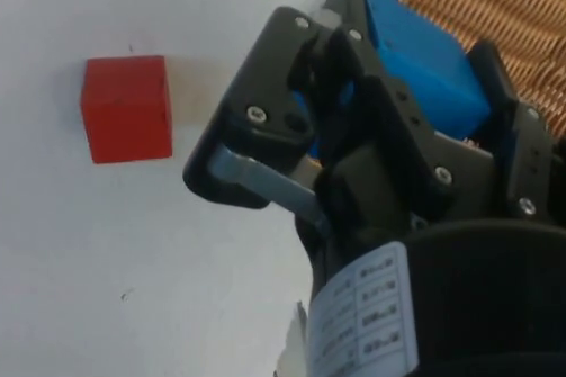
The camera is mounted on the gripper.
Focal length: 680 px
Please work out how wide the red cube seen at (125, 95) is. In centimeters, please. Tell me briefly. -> roughly 5.0 centimeters
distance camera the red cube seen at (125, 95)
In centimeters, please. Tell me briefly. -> Roughly 41.6 centimeters from the viewpoint.
